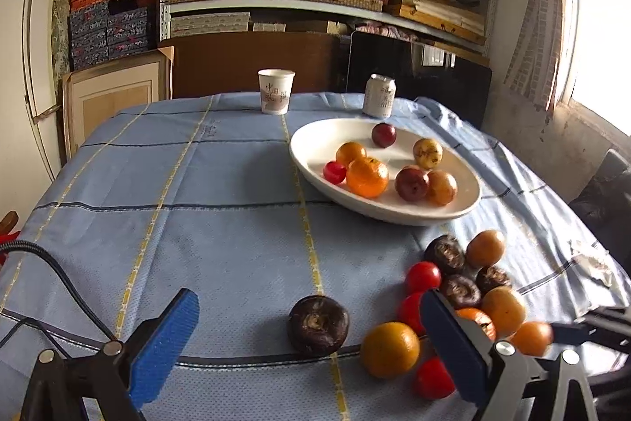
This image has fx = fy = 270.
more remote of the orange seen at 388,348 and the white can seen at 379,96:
The white can
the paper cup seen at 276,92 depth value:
48.1 cm
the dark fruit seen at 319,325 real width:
3.9 cm
